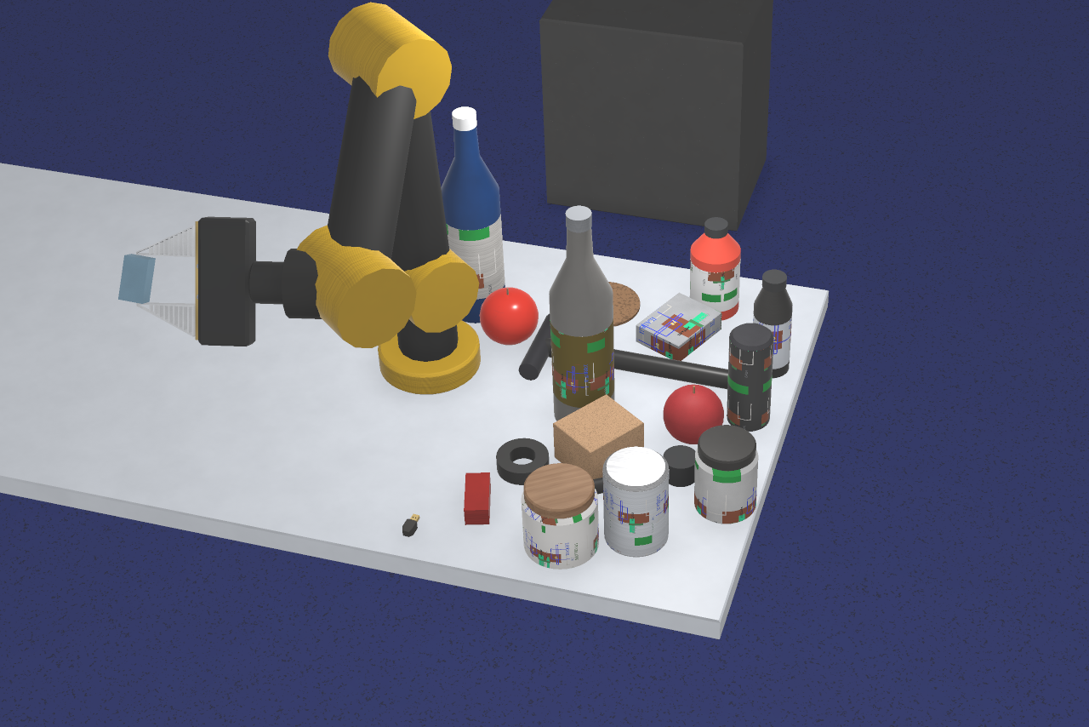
estimated depth of point 514,231: 4.05 m.
the block near 136,278–the plug near 410,525 distance: 0.42 m.
measured distance the bottle near 715,268 to point 151,388: 0.74 m.
the plug near 410,525 camera distance: 2.20 m.
the bottle near 715,268 depth estimate: 2.45 m.
the block near 136,278 z-depth: 2.10 m.
closest to lens, point 894,679 or point 475,477: Point 475,477.
distance camera to point 1015,186: 4.12 m.
